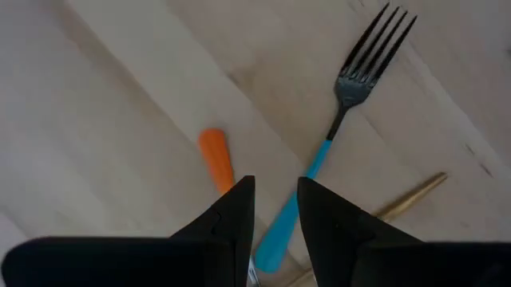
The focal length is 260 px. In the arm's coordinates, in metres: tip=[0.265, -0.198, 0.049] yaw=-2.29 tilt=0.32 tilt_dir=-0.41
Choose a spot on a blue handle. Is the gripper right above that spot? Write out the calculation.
Blue handle: pixel (270, 252)
Going straight down, the gripper lands at: (282, 170)
Gap right in the image ≈ -0.008 m
Gap up in the image ≈ -0.056 m
Image right, in the arm's axes = (cos(yaw), sin(yaw)) = (cos(-2.29), sin(-2.29)) = (-0.659, -0.752)
Image up, in the arm's axes = (-sin(yaw), cos(yaw)) = (0.752, -0.659)
Move = gap right * image right + gap up * image up = -0.008 * (-0.659, -0.752) + (-0.056) * (0.752, -0.659) = (-0.037, 0.043) m
New position = tip + move = (0.265, -0.198) + (-0.037, 0.043) = (0.228, -0.155) m
Length of the move = sqrt((-0.037)^2 + 0.043^2) = 0.057 m
Lined up (within 0.02 m)? 0.057 >= 0.02, so no
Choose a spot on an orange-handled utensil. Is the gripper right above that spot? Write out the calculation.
Orange-handled utensil: pixel (211, 138)
Going straight down, the gripper lands at: (282, 170)
Gap right in the image ≈ -0.045 m
Gap up in the image ≈ 0.021 m
Image right, in the arm's axes = (cos(yaw), sin(yaw)) = (cos(-2.29), sin(-2.29)) = (-0.659, -0.752)
Image up, in the arm's axes = (-sin(yaw), cos(yaw)) = (0.752, -0.659)
Move = gap right * image right + gap up * image up = -0.045 * (-0.659, -0.752) + 0.021 * (0.752, -0.659) = (0.045, 0.020) m
New position = tip + move = (0.265, -0.198) + (0.045, 0.020) = (0.310, -0.178) m
Length of the move = sqrt(0.045^2 + 0.020^2) = 0.049 m
Lined up (within 0.02 m)? 0.049 >= 0.02, so no
